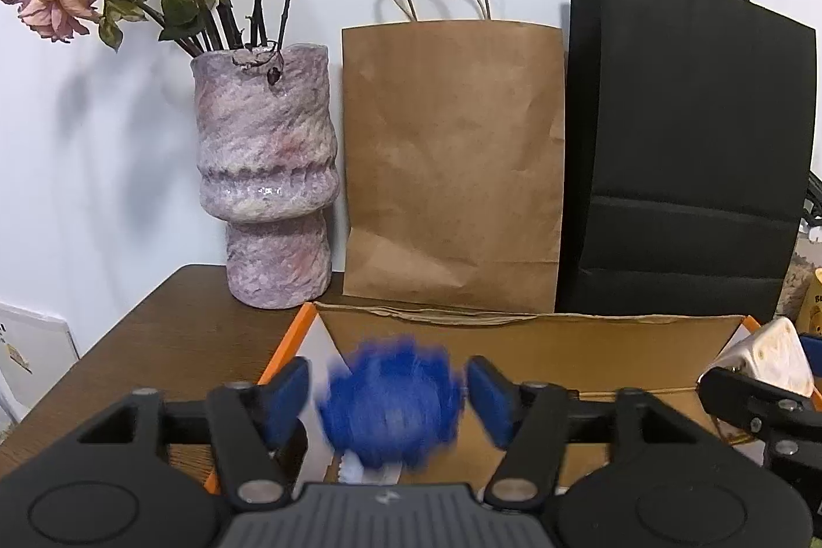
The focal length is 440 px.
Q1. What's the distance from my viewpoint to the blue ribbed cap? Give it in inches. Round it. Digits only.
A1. 5

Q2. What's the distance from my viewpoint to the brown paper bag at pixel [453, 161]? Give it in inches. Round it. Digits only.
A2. 15

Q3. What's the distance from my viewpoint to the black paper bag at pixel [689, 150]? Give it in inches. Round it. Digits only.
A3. 12

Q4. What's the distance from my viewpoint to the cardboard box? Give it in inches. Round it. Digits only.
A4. 11

